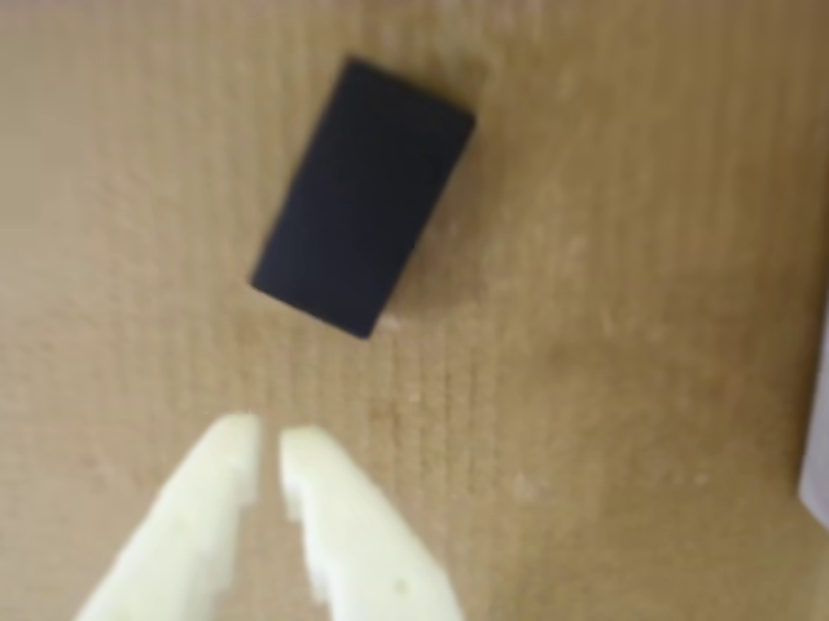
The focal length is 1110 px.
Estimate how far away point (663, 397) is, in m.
0.174
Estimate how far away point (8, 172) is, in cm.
16.3
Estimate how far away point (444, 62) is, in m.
0.152
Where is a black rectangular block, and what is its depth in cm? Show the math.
Pixel: (355, 271)
Opposite edges: (298, 169), (421, 228)
Span in the image = √((421 - 298)² + (228 - 169)²) = 136 px
Real span ≈ 1.7 cm
Distance from the camera = focal length × real span / span in the image = 1110 × 1.7 / 136 = 13.9 cm
